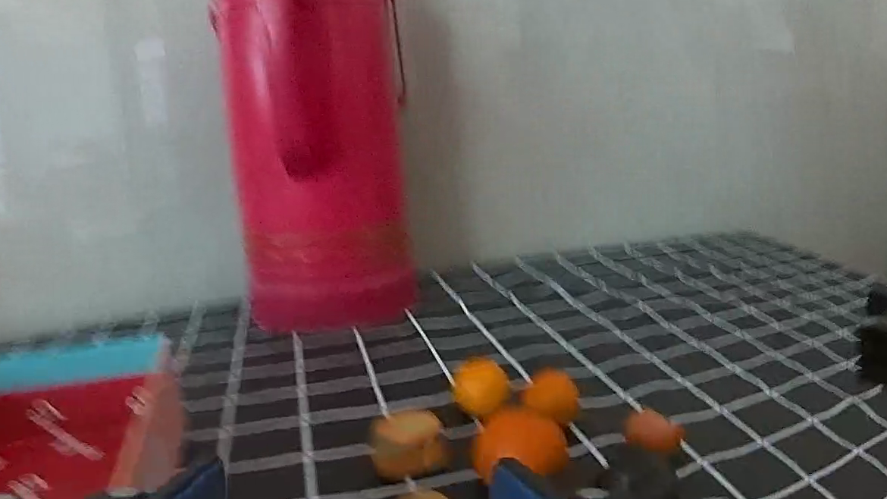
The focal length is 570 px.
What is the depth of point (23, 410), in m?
0.299
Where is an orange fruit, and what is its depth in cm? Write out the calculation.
Position in the image: (516, 432)
Endpoints: (472, 449), (564, 436)
Size in pixels = sqrt((564 - 472)^2 + (449 - 436)^2) = 93 px
True size: about 4.0 cm
Depth = focal length * true size / size in pixels = 570 * 4.0 / 93 = 24.5 cm
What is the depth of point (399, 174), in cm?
45.0
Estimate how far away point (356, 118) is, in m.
0.398
